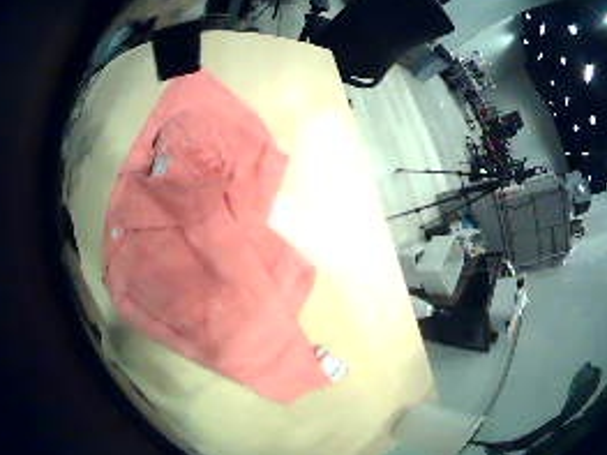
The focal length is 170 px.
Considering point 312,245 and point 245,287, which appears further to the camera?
point 312,245

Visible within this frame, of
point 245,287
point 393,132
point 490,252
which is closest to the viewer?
point 245,287

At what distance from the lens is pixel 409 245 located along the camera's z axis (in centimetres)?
133.1

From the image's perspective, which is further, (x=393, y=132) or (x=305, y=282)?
(x=393, y=132)

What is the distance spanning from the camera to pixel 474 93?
221.7 cm

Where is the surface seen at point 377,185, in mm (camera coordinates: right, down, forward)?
(586, -332, 1287)

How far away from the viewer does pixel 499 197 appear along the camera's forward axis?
901 mm

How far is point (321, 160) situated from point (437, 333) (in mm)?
1447

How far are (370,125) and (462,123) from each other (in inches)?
154.41

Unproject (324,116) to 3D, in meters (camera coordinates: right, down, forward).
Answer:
(0.029, -0.224, 0.312)

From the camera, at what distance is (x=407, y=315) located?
1.112 ft

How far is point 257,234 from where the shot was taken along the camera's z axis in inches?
9.89

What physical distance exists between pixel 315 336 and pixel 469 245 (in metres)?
1.614

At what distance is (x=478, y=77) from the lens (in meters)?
1.870

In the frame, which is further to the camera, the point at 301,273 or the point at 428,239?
the point at 428,239

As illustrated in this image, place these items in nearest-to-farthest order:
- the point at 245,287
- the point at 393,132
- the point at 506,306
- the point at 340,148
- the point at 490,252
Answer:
the point at 245,287, the point at 340,148, the point at 506,306, the point at 490,252, the point at 393,132

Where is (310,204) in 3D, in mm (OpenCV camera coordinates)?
(10, -37, 290)

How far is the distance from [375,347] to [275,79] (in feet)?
1.866

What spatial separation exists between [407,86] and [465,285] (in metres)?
2.736

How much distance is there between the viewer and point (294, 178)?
0.930 feet

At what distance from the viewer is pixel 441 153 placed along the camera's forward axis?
1809 mm

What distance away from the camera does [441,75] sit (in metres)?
2.594

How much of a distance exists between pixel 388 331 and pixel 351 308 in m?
0.119
